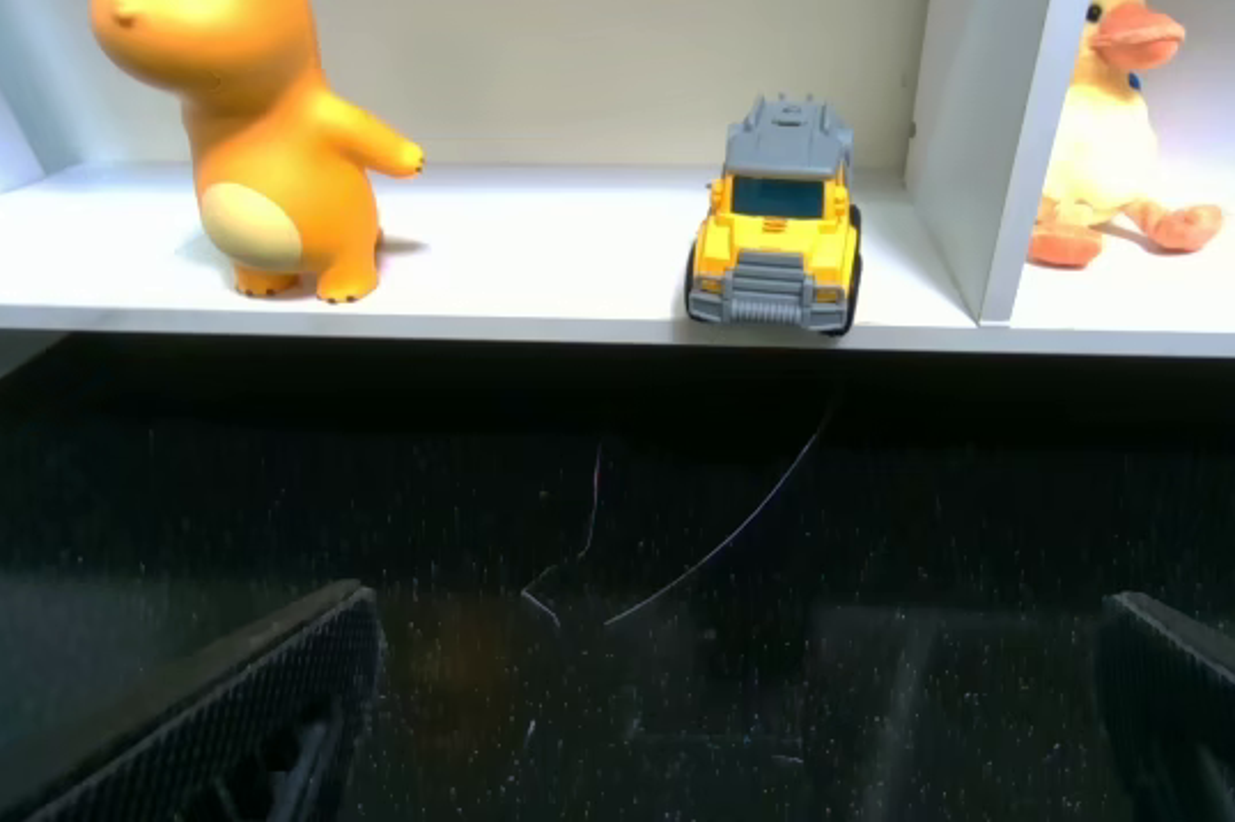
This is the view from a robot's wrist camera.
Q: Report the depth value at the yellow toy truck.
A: 25.3 centimetres
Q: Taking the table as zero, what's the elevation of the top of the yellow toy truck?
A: 16.3 centimetres
